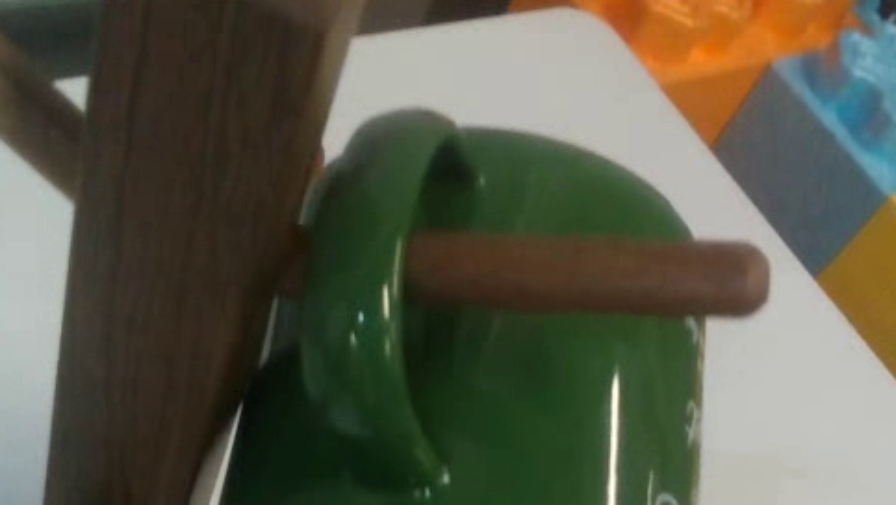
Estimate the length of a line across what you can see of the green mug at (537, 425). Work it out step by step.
Physical size ≈ 7.0 cm
Opposite edges: (268, 363), (697, 462)
Size in the image = √((697 - 268)² + (462 - 363)²) = 440 px
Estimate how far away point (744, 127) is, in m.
0.980
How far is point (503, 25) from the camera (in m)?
0.637
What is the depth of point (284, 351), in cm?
17.0
